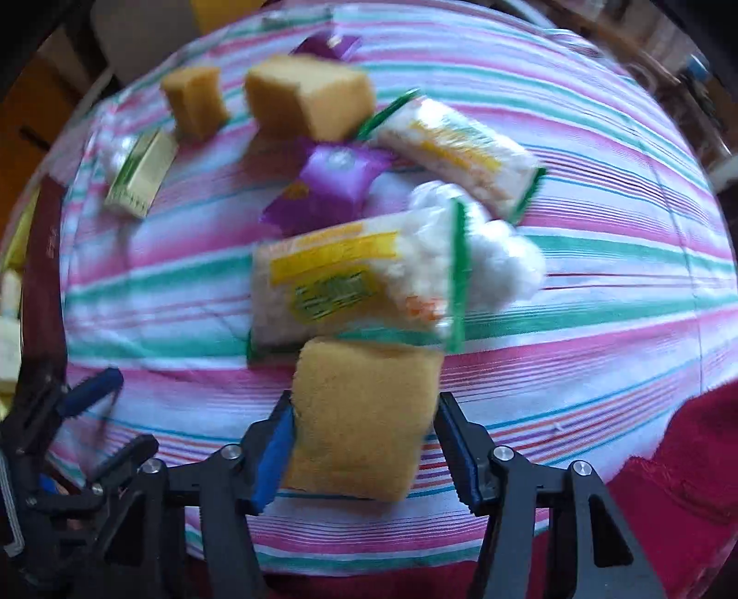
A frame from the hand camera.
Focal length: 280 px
> how far apart pixel (459, 441) and pixel (365, 455)
Give it in centimetres.
3.4
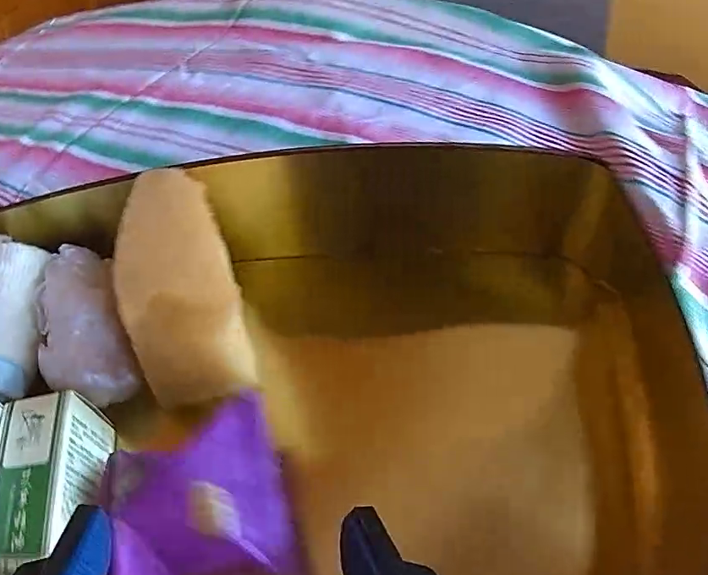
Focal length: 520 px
> how far apart pixel (567, 193) and pixel (34, 272)
Give it in centimetres.
20.5
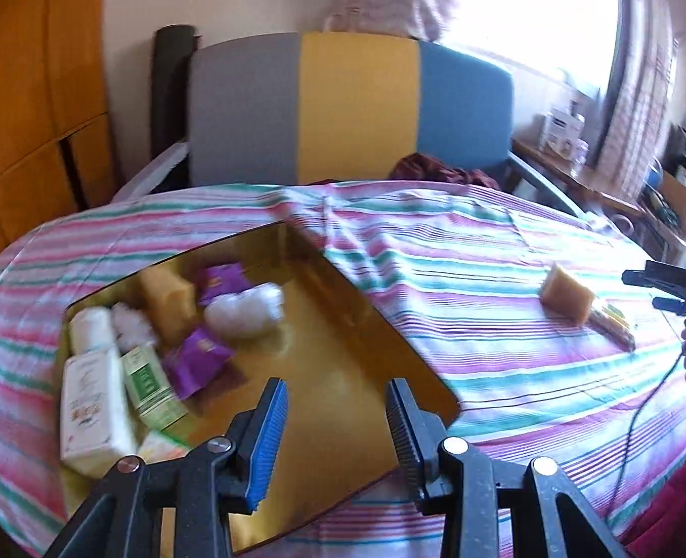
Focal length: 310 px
> how far apart pixel (288, 262) and pixel (233, 188)
Give it in centimetres.
23.8
